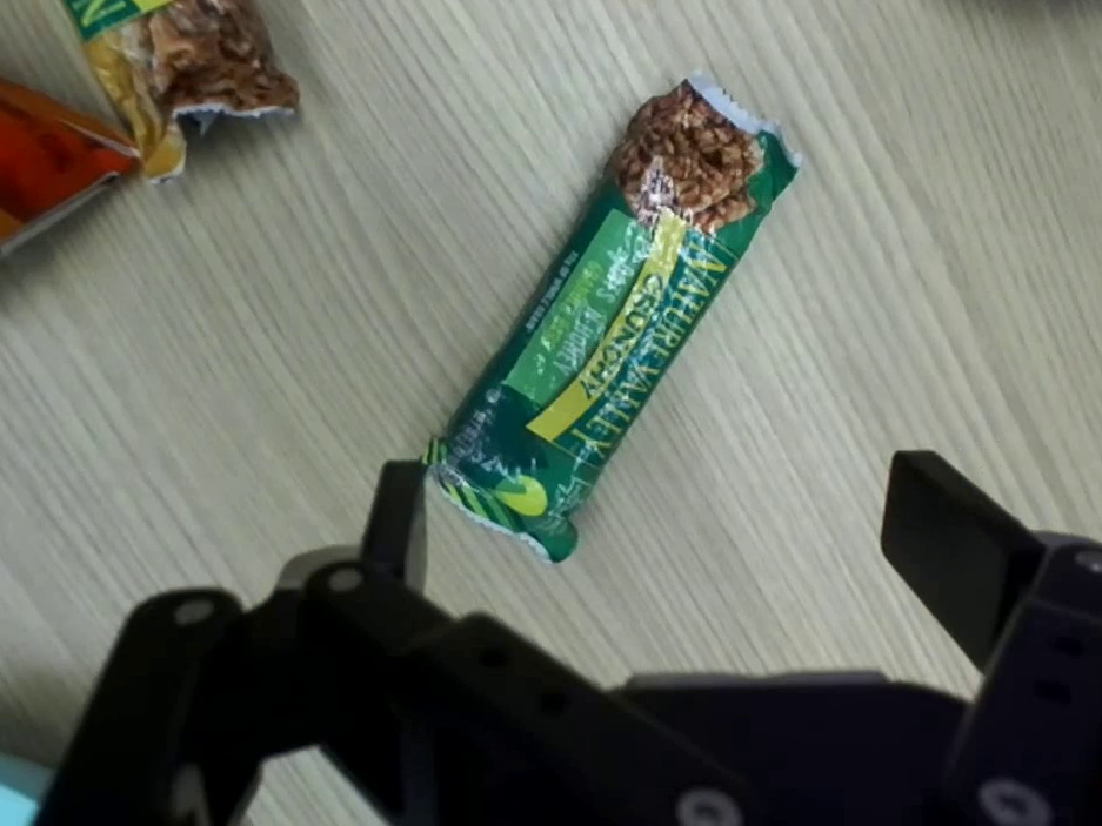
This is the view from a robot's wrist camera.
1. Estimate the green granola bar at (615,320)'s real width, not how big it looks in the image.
around 4.0 centimeters
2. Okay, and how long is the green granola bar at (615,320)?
around 12.5 centimeters
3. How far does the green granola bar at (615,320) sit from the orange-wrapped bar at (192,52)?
around 12.1 centimeters
